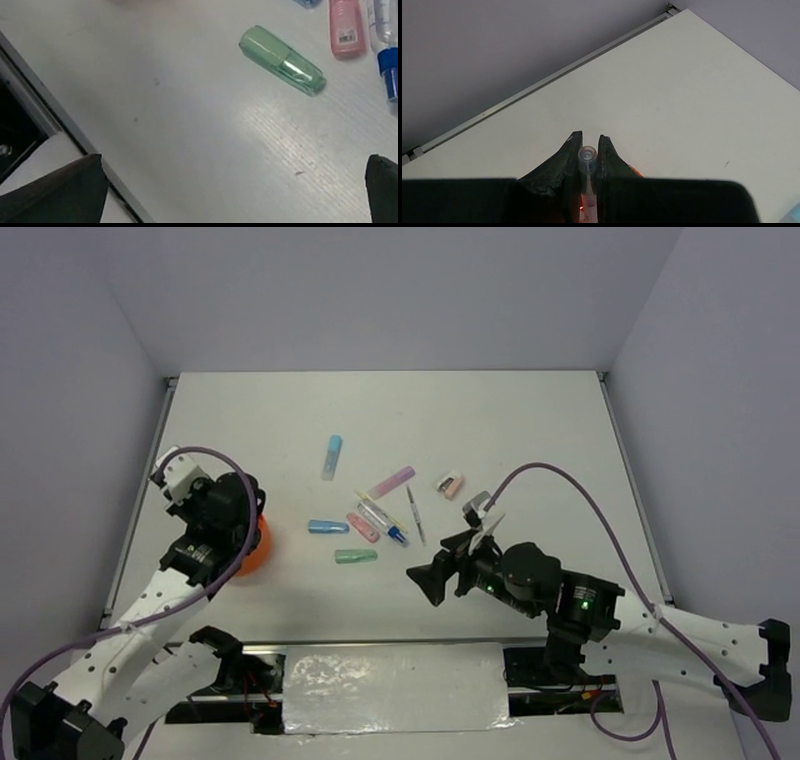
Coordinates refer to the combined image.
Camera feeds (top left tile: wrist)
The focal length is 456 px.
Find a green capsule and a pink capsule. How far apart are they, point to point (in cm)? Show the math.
Green capsule: at (282, 58), depth ≈ 38.1 cm
Pink capsule: at (345, 26), depth ≈ 37.3 cm
Offset in the image plane ≈ 5.7 cm
Depth offset = 38.1 − 37.3 = 0.8 cm
Straight-line distance = √(offset in the image plane² + depth offset²) = √(5.7² + 0.8²) = 5.8 cm
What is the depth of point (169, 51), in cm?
43.5
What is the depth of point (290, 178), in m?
0.35
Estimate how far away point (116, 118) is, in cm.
42.2
